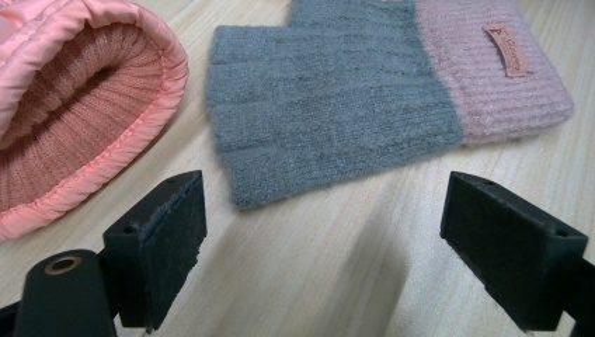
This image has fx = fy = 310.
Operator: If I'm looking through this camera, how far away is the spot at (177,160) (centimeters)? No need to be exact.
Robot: 13 centimeters
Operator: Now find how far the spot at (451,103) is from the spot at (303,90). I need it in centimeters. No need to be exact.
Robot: 7 centimeters
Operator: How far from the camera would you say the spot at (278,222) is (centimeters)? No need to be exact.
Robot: 12 centimeters
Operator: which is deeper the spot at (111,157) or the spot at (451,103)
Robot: the spot at (451,103)
